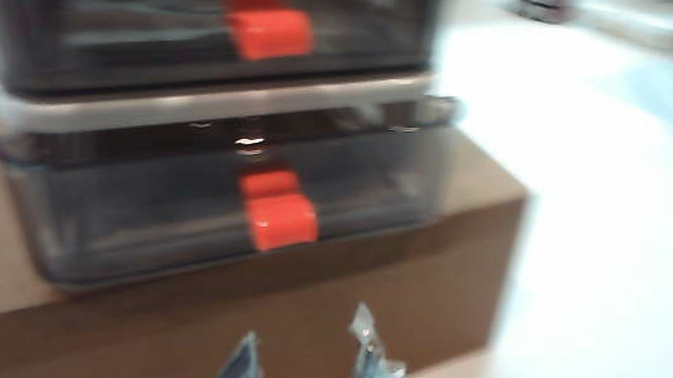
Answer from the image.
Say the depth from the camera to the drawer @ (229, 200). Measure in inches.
7.2 in

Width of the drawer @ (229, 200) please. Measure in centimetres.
4.6 cm

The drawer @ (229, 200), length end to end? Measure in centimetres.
13.7 cm

